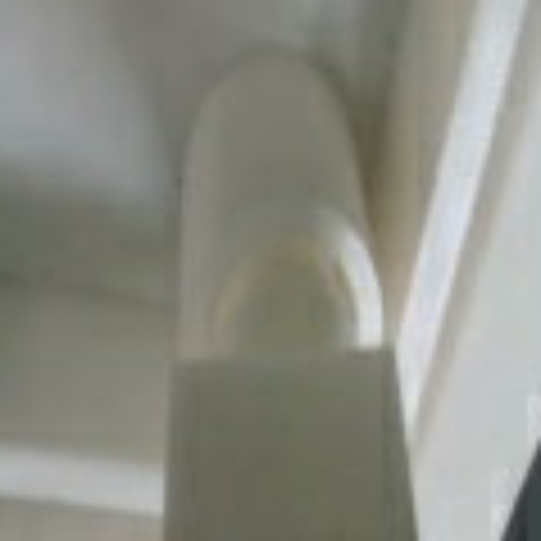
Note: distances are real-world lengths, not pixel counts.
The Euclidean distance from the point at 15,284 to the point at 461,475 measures 9 centimetres.
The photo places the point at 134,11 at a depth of 12 centimetres.
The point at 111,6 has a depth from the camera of 12 centimetres.
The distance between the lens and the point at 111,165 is 13 centimetres.
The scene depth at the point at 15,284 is 14 centimetres.
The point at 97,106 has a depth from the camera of 13 centimetres.
